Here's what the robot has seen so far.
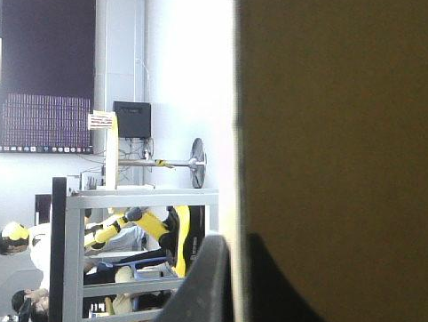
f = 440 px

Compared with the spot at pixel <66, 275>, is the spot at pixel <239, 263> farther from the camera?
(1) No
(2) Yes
(1) No
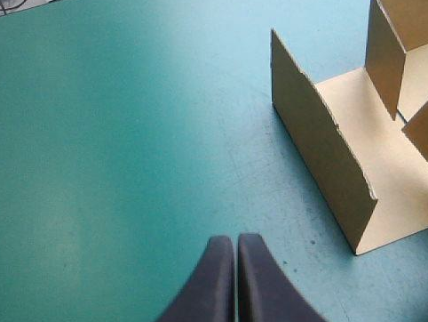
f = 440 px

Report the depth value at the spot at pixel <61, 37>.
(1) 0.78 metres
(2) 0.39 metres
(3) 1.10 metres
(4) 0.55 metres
(4) 0.55 metres
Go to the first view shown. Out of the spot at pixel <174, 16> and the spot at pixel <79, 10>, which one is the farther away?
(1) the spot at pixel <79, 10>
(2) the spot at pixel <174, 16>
(1) the spot at pixel <79, 10>
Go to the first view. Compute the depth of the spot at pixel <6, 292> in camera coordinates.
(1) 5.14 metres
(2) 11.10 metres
(1) 5.14 metres
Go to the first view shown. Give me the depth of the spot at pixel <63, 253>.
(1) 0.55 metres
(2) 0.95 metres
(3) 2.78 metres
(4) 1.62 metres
(4) 1.62 metres
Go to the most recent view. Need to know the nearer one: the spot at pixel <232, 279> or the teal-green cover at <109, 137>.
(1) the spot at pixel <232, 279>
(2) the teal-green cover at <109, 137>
(1) the spot at pixel <232, 279>
